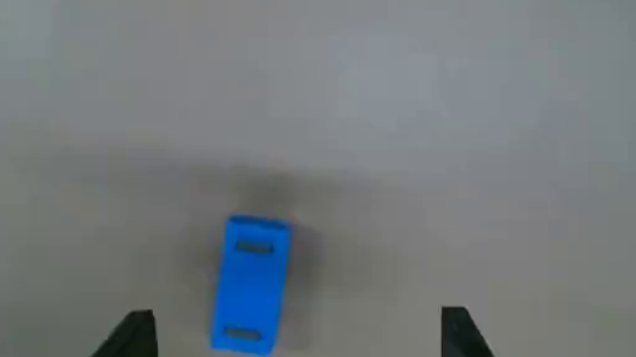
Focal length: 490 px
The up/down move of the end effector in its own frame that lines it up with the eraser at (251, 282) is 8.8 cm down.
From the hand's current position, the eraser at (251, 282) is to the left.
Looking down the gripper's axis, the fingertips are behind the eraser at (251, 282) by 23.1 cm.
